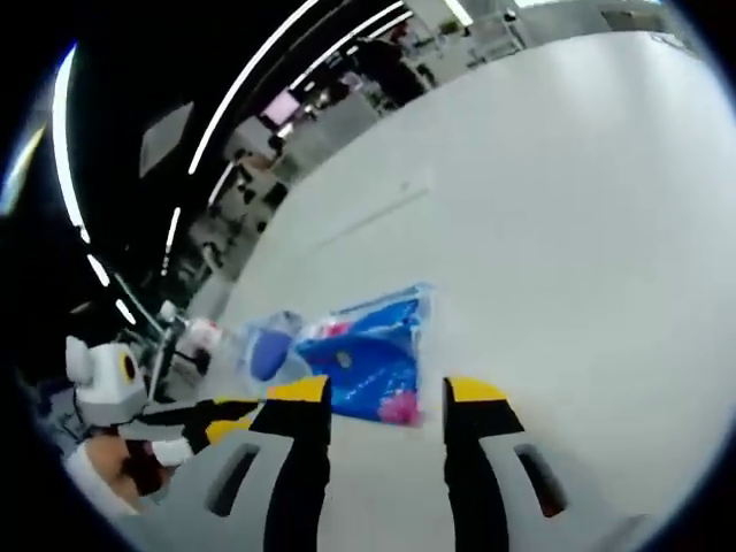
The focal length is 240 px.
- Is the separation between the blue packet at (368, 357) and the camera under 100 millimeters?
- nope
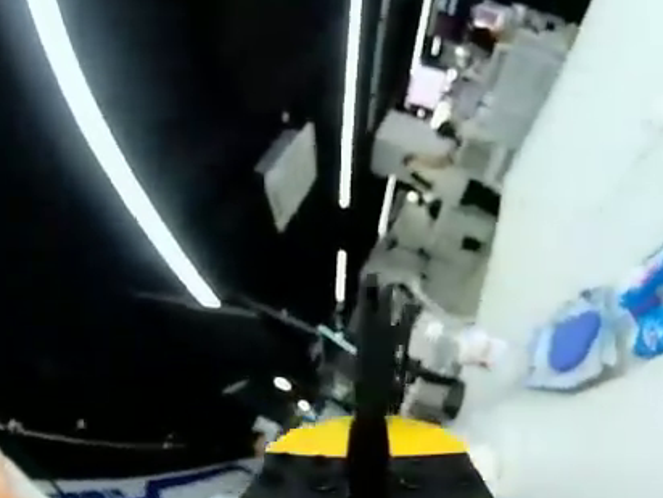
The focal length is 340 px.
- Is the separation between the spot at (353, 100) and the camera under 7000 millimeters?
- yep
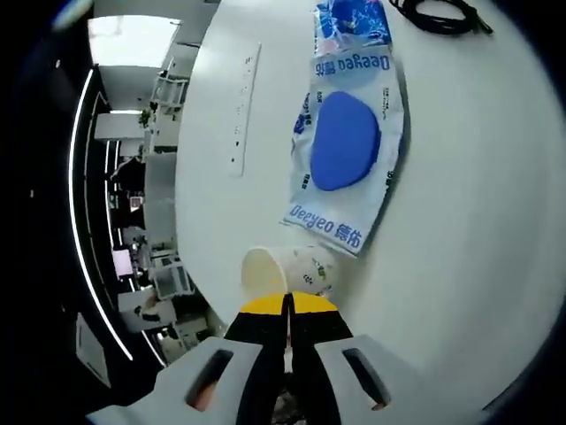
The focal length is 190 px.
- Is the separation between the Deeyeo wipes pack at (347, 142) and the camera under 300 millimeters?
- yep
